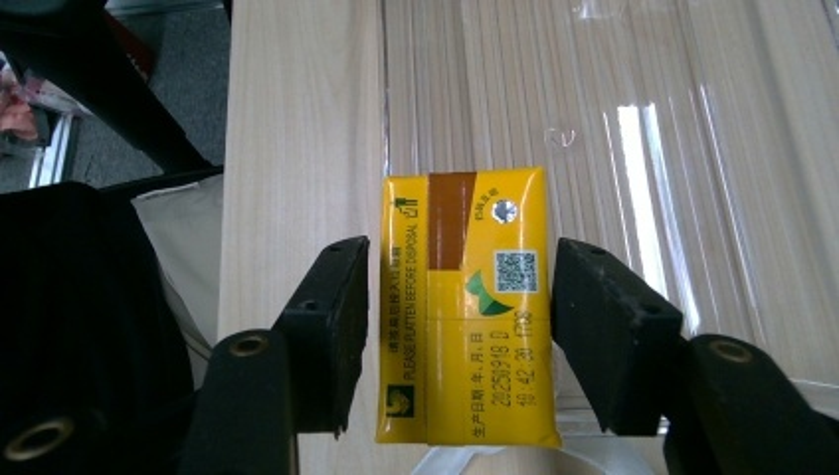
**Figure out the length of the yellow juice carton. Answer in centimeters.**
5.1 centimeters

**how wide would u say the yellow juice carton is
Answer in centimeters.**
3.3 centimeters

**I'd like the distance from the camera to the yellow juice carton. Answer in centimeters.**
8.2 centimeters

